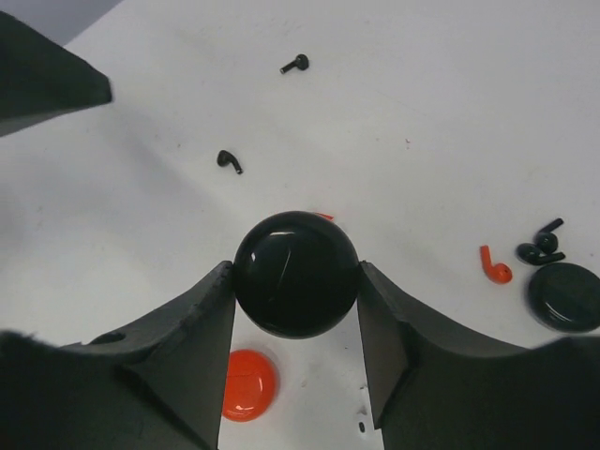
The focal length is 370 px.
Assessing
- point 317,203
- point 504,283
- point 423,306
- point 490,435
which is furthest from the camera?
point 317,203

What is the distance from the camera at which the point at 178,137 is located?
0.396m

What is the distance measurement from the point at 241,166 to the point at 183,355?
301mm

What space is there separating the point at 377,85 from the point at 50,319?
0.388 meters

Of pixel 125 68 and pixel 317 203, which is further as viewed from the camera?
pixel 125 68

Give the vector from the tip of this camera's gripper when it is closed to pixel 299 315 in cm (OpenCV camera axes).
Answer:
(0.1, 1.4, -1.7)

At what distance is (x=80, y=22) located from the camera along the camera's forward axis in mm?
574

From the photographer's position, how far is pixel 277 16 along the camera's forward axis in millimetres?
452

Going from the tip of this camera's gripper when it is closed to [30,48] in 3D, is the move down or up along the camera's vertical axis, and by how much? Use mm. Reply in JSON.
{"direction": "up", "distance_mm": 101}

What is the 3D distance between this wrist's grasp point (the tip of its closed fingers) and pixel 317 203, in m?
0.185

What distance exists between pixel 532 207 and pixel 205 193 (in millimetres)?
288

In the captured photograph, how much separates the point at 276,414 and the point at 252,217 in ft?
0.538

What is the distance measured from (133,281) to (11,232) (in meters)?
0.169

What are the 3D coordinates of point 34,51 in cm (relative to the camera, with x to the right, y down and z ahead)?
(-12.4, -8.2, 16.8)

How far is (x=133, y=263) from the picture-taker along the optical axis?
0.339 metres

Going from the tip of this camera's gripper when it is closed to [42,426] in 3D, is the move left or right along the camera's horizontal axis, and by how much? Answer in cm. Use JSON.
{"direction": "left", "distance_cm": 2.8}

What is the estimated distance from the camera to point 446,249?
0.291 m

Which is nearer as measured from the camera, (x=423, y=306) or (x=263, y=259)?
(x=423, y=306)

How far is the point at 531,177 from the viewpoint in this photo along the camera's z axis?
0.304 meters

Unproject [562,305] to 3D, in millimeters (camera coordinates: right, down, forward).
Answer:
(176, 52, 244)

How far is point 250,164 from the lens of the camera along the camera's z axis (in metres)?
0.362

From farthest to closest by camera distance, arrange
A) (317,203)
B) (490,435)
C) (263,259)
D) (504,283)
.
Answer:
1. (317,203)
2. (504,283)
3. (263,259)
4. (490,435)

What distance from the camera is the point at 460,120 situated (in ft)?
1.116

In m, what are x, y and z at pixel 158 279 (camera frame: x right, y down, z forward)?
(-0.128, 0.047, 0.327)

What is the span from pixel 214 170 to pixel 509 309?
287 millimetres

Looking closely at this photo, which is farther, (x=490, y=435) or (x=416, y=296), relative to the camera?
(x=416, y=296)

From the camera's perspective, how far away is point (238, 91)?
409 millimetres
